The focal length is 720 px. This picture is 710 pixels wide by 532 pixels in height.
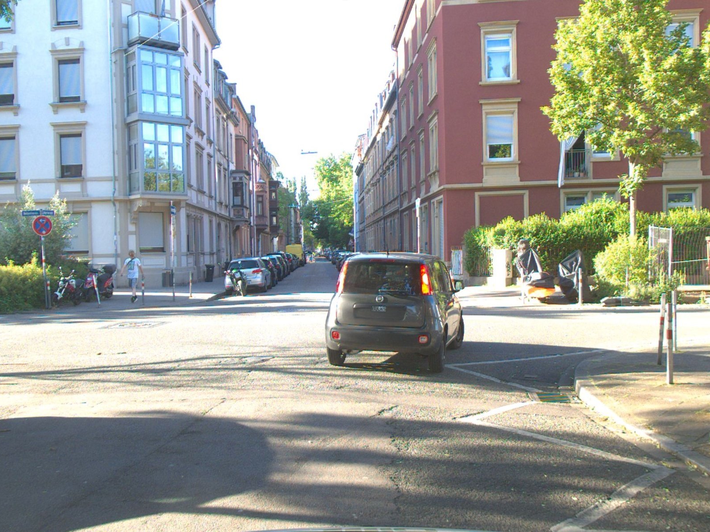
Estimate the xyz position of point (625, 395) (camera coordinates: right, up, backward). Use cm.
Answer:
(284, -130, -758)

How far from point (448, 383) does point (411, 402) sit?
136cm

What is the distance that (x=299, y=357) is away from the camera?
1046cm

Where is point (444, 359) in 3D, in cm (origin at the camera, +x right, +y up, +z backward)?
(116, -116, -933)

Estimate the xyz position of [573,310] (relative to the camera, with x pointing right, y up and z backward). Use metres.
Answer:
(5.27, -1.02, -17.36)

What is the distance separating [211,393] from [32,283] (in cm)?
1645

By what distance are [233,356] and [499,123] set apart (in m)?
22.2

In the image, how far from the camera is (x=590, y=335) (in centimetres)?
1309

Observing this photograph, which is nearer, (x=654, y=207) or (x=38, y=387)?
(x=38, y=387)

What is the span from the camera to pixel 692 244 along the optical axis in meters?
25.1

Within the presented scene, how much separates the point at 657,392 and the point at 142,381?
19.6ft

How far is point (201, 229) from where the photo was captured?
40323 mm

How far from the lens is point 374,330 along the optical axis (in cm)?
926

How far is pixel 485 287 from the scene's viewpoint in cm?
2614

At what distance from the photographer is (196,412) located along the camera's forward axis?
22.7 feet

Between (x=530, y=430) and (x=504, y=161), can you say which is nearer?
(x=530, y=430)

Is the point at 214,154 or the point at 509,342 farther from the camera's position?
the point at 214,154

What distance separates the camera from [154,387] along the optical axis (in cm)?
852

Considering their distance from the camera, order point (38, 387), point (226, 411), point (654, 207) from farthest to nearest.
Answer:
point (654, 207) → point (38, 387) → point (226, 411)

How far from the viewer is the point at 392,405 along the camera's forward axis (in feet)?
23.7

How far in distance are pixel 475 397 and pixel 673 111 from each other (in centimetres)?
1489

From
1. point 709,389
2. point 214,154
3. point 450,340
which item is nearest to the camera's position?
point 709,389

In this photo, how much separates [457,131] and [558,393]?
2298cm
